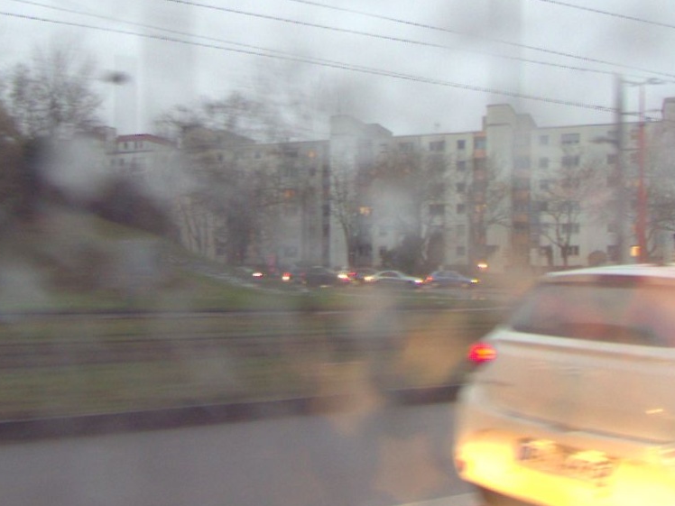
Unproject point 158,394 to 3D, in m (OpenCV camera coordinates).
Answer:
(-1.69, 1.27, 8.16)

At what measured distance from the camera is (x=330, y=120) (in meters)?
25.9

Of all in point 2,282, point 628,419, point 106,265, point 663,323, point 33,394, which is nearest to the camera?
point 628,419

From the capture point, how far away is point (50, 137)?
141 feet

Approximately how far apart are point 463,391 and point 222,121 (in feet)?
116

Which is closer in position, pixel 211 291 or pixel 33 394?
pixel 33 394

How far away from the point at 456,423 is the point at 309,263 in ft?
69.7

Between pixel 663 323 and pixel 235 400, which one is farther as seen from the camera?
pixel 235 400

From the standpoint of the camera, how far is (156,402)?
25.9 feet

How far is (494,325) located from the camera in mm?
4276

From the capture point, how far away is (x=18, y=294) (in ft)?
103

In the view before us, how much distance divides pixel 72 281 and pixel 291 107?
562 inches

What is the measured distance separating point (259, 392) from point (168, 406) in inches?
43.5

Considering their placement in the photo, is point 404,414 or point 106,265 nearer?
point 404,414

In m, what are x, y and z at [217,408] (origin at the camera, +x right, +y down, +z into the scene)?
(-1.14, 1.40, 8.25)

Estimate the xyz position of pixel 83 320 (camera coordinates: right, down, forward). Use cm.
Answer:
(-545, 140, 1842)

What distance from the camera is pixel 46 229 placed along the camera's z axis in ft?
130

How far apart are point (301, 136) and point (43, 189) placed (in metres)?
23.3

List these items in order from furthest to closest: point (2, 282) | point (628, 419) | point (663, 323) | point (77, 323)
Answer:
point (2, 282), point (77, 323), point (663, 323), point (628, 419)

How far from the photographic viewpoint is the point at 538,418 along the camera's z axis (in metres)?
3.88

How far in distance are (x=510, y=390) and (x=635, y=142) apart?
55357 mm

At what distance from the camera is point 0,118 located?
151 feet

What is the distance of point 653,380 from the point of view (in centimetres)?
372
